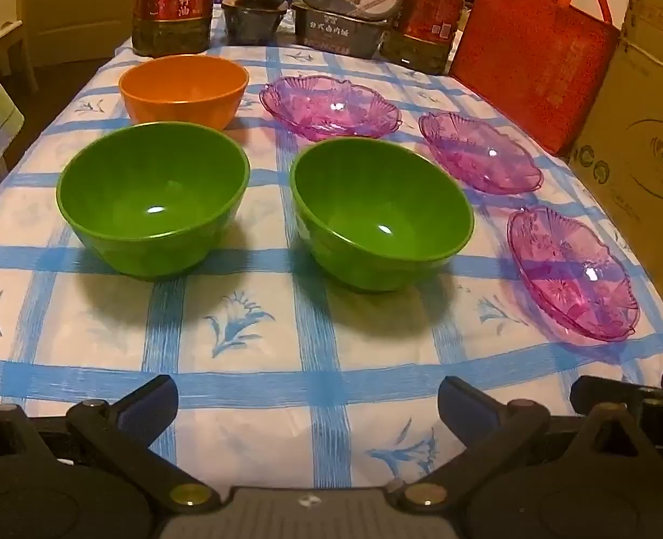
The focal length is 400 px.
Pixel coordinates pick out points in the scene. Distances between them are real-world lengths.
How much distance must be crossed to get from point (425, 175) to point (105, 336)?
302mm

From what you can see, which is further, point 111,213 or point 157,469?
point 111,213

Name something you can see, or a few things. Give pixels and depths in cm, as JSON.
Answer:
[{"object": "checked cloth", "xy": [319, 372], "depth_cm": 27.7}, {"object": "orange bowl", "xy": [184, 88], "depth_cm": 45.1}]

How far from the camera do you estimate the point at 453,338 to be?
320 mm

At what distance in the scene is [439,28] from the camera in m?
0.71

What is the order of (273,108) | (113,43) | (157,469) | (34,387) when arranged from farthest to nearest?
(113,43), (273,108), (34,387), (157,469)

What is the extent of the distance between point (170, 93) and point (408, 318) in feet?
1.30

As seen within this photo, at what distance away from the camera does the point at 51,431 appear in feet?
0.25

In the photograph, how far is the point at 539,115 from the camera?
644 mm

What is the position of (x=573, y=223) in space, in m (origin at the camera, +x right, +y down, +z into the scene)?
(0.295, -0.057, 0.422)

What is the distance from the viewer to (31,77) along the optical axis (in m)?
1.30

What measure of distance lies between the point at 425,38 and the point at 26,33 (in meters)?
1.65

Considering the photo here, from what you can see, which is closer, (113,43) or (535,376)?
(535,376)

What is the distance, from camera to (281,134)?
1.567 ft

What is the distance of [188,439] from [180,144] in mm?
244

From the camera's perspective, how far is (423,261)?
10.48 inches

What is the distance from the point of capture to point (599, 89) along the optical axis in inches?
21.14

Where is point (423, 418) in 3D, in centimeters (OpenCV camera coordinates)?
(6.6, 10.5, 26.5)
